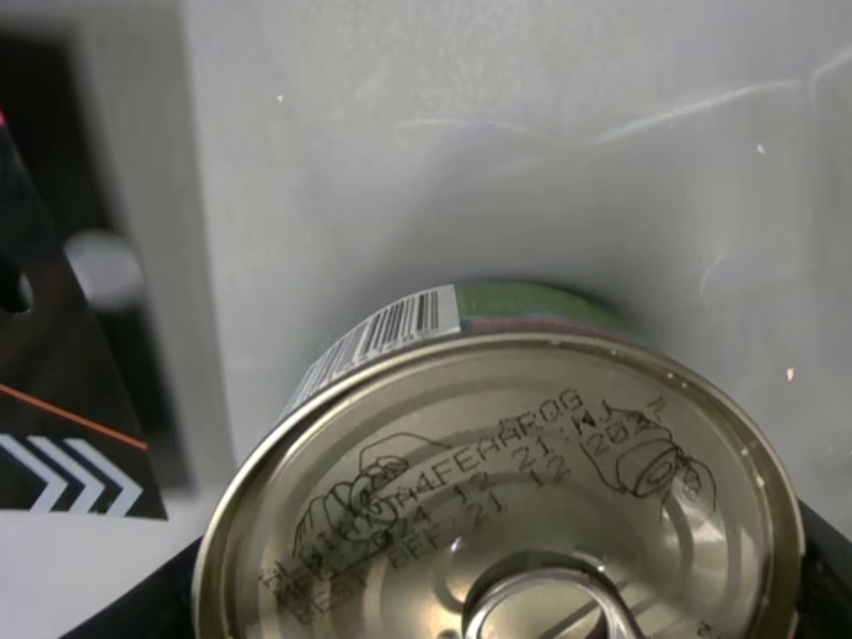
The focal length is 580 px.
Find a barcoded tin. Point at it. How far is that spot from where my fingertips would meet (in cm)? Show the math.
Where the fingertips would meet: pixel (506, 524), depth ~ 9.5 cm
Barcoded tin: pixel (497, 442), depth ~ 6.4 cm
Forward = object depth - fingertip depth = 6.4 - 9.5 = -3.1 cm
Right of the fingertips ~ -0.1 cm
Down from the fingertips ~ -2.0 cm
Total distance = sqrt(forward**2 + right**2 + down**2) = sqrt((-3.1)**2 + (-0.1)**2 + (-2.0)**2) = 3.7 cm
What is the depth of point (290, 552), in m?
0.06
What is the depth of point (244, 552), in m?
0.06
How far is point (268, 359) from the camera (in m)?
0.10
